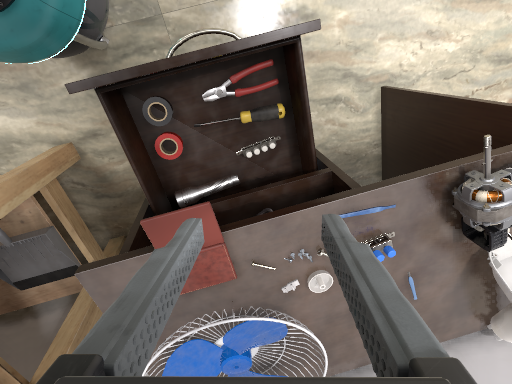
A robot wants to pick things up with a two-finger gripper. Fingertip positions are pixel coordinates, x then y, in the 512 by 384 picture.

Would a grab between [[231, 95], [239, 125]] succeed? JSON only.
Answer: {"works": false, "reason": "slips"}

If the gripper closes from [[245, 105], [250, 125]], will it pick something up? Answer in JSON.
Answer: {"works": true}

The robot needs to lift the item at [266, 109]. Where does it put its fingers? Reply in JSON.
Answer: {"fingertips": [[251, 103], [256, 125]]}

